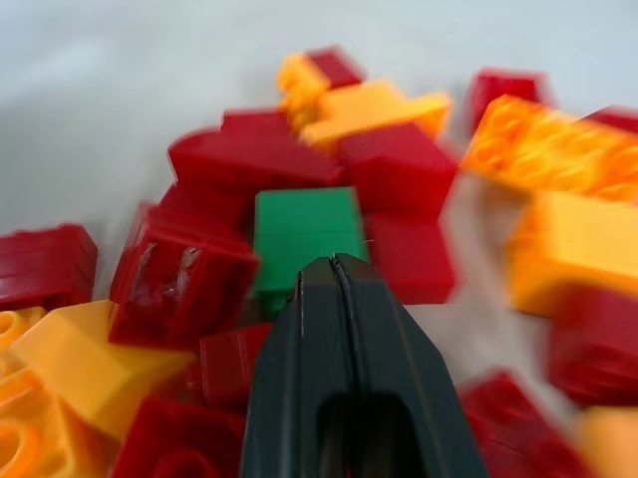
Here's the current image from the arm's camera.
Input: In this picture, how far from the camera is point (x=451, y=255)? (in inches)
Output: Approx. 5.0 inches.
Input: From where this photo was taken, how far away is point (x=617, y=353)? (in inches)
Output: Approx. 3.7 inches.
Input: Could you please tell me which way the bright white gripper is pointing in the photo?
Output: The gripper is black, not white, and points upward.
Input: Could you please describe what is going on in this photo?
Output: A dark gripper points toward a loose pile of toy building blocks on a pale surface. Most of the blocks are red or yellow-orange, and a green one sits among them near the gripper's tip. Some of the blocks are blurry, especially on the right side.
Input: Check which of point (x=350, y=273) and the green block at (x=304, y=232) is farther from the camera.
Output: The green block at (x=304, y=232).
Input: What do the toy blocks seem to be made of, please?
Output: They look like plastic.
